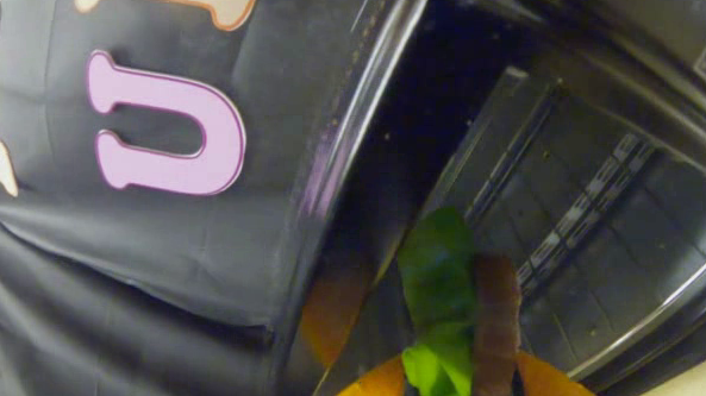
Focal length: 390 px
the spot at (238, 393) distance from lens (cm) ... 78
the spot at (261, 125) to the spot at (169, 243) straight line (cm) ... 38
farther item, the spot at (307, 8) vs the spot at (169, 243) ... spot at (169, 243)
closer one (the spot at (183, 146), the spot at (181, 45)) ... spot at (181, 45)
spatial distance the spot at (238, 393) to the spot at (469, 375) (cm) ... 88
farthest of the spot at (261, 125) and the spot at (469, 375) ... spot at (261, 125)
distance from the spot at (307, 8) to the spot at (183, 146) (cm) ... 32
